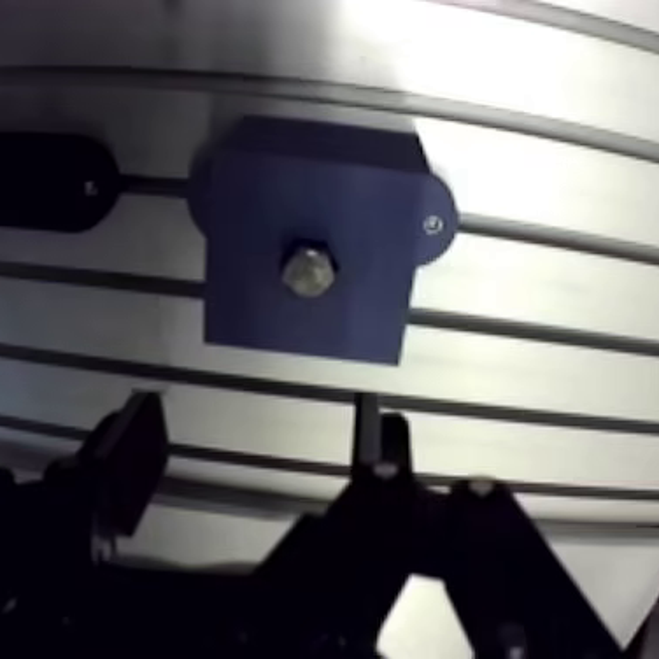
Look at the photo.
To grasp the bolt located at (x=307, y=274), the gripper must open about 0.7in.
